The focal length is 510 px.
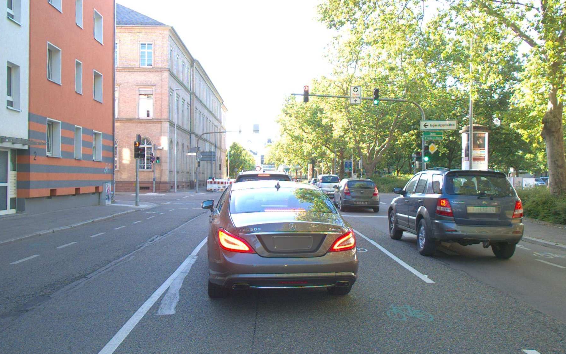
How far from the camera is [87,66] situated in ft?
76.4

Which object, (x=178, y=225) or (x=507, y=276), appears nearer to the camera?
(x=507, y=276)

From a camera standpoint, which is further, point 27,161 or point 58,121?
point 58,121

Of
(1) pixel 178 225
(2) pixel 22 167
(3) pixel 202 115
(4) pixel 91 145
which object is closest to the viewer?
(1) pixel 178 225

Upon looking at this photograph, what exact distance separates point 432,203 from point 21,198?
14.3m

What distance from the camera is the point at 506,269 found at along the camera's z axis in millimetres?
8930

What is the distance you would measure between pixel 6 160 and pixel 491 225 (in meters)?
15.4

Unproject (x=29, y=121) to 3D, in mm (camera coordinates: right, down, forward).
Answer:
(-8816, -1844, 17775)

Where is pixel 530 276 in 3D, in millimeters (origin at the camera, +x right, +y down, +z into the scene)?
(3986, 1530, 8261)

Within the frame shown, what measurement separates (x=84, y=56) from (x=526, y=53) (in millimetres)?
17953

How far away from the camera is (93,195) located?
24759mm

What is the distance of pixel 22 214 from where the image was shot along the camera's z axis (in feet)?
57.6

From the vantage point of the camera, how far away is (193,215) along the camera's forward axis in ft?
66.8

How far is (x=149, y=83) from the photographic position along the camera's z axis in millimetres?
44105

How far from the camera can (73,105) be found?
70.9 feet

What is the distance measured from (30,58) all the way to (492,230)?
629 inches

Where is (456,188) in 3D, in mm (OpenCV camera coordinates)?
(3267, 213, 9641)

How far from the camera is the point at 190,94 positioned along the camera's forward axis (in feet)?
183

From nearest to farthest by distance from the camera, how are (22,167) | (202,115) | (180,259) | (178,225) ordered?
(180,259) → (178,225) → (22,167) → (202,115)

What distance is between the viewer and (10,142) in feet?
52.7

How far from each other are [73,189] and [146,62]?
2477 cm

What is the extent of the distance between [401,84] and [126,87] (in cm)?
2394

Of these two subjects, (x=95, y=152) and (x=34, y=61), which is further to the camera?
(x=95, y=152)
